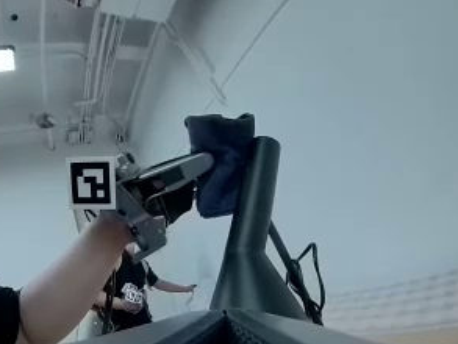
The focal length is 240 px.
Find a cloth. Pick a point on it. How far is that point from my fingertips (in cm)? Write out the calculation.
Where the fingertips would meet: at (211, 304), depth ≈ 10.7 cm
Cloth: at (222, 136), depth ≈ 31.6 cm
Forward = object depth - fingertip depth = 31.6 - 10.7 = 20.9 cm
Right of the fingertips ≈ 0.2 cm
Down from the fingertips ≈ -13.0 cm
Straight-line distance = √(forward² + right² + down²) = √(20.9² + 0.2² + (-13.0)²) = 24.6 cm
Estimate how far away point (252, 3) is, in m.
1.18
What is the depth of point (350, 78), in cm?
85.9
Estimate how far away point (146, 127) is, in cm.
260.0
